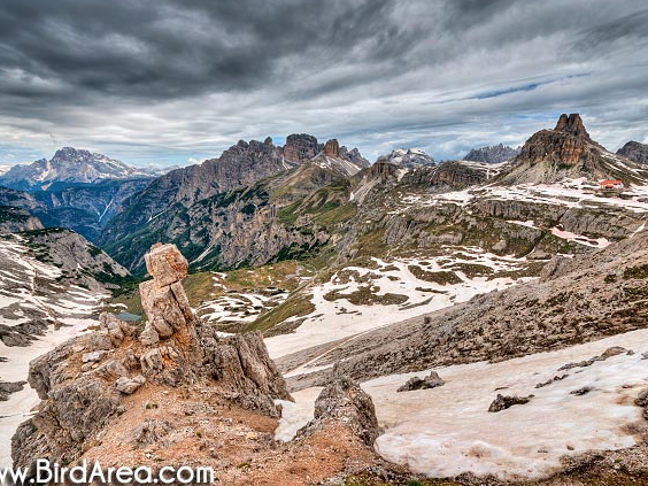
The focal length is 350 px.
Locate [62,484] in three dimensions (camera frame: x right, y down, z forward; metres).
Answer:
(-15.63, 14.47, 21.89)

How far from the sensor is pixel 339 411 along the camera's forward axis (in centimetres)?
2381

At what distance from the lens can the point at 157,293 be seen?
38056 millimetres

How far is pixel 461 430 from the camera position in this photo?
2301 cm

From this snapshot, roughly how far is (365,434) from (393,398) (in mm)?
15428

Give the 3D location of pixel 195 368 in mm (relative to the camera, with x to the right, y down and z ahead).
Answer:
(-12278, 12078, 34653)

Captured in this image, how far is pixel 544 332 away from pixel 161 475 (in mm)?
39481

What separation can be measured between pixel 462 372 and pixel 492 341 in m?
7.90

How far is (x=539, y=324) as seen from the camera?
41.8 metres

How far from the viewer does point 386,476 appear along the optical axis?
17.5 m

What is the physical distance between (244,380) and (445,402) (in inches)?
784

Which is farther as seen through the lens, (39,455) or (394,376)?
(394,376)

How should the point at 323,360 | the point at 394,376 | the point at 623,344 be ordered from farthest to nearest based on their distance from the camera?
the point at 323,360, the point at 394,376, the point at 623,344

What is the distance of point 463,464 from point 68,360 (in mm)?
37893

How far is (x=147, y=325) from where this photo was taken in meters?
37.2

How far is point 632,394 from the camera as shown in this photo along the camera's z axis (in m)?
20.4

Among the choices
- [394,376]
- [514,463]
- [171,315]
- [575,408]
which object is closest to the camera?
[514,463]

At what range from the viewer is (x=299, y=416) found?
3194cm

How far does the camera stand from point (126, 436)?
80.1ft

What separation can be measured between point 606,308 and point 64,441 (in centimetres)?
5467

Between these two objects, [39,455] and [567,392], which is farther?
[39,455]

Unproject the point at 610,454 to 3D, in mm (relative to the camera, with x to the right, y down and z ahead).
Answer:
(13084, 9655, 16118)

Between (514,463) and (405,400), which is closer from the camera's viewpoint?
(514,463)
